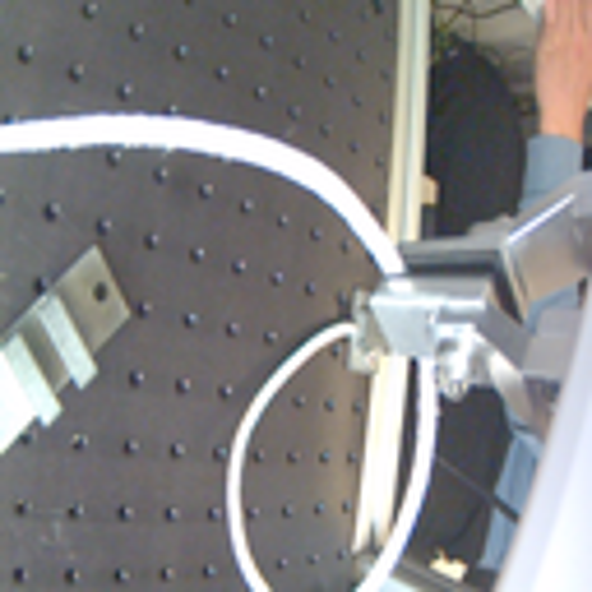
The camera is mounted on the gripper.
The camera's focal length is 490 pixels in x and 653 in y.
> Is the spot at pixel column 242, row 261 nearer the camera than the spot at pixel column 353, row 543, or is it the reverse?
spot at pixel column 242, row 261
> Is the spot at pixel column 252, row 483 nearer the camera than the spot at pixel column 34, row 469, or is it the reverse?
spot at pixel column 34, row 469
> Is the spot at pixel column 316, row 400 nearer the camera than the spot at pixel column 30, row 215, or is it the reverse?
spot at pixel column 30, row 215
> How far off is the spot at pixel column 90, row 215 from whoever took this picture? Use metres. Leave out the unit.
0.217
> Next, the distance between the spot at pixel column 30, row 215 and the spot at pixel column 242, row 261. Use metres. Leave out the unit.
0.117
